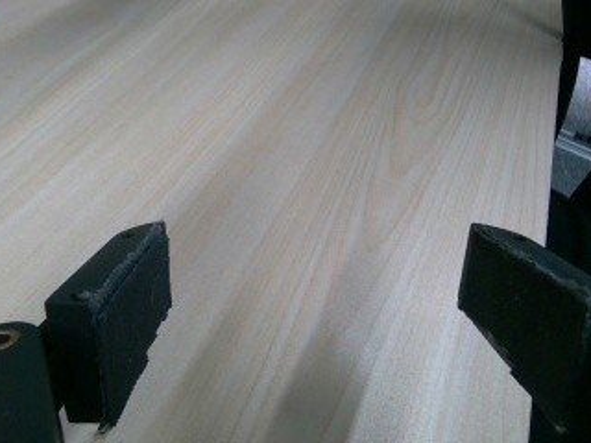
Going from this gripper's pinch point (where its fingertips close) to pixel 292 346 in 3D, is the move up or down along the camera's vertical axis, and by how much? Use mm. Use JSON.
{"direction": "down", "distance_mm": 34}

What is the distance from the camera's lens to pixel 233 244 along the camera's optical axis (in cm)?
14.8

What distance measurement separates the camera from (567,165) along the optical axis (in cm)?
114.8

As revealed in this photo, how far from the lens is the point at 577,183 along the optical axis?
1115 mm

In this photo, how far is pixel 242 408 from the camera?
12.0 cm

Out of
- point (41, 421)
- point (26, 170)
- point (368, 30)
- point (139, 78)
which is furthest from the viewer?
point (368, 30)

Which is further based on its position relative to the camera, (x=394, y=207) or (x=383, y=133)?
(x=383, y=133)

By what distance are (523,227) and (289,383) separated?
125mm

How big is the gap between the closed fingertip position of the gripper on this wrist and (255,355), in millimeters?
43

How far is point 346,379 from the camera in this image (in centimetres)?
13.0

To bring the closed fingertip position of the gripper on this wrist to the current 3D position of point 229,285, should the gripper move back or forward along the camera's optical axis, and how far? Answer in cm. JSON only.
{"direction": "forward", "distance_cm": 2.6}

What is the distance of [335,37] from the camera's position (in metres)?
0.229

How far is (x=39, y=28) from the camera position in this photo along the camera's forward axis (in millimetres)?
191

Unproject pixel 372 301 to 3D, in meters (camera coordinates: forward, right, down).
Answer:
(0.147, 0.028, 0.029)

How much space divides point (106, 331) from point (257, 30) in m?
0.200

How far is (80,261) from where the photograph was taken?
0.134m

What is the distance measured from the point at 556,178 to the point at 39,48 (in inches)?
49.13

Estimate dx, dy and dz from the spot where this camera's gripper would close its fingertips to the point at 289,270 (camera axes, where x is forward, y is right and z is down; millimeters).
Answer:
(33, -8, 10)

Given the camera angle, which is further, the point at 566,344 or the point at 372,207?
the point at 372,207

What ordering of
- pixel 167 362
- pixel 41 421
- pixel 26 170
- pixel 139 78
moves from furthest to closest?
pixel 139 78 > pixel 26 170 > pixel 167 362 > pixel 41 421

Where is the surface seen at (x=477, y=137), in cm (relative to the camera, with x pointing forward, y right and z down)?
(20.5, 9.2, -4.2)

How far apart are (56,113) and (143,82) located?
40 mm

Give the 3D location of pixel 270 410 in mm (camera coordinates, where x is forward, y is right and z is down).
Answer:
(121, -8, 57)

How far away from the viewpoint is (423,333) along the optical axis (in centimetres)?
14.4

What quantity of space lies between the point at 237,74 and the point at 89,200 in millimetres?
95

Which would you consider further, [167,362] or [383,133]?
[383,133]

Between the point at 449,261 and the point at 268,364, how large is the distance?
0.083m
